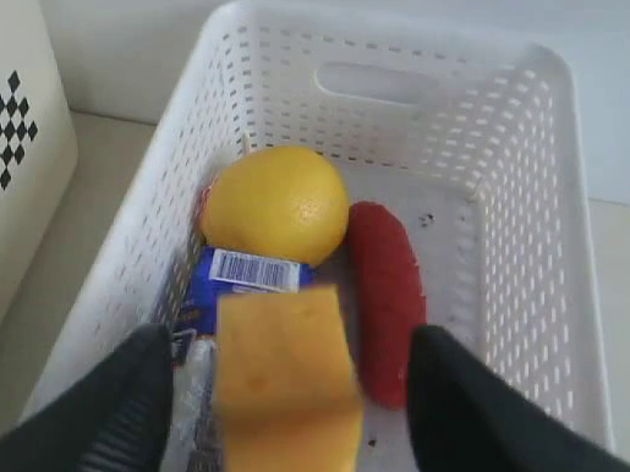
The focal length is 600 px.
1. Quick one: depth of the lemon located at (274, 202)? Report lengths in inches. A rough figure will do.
9 inches
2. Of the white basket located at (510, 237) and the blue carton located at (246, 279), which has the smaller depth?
the blue carton
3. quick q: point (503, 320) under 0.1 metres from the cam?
no
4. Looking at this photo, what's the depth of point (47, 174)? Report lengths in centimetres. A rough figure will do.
26 centimetres
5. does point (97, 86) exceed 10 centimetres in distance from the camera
yes
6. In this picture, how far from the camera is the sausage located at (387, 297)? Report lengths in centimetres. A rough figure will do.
25 centimetres
